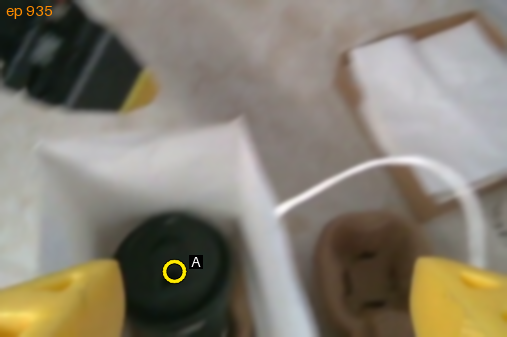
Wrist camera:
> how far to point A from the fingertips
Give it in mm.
Around 254 millimetres
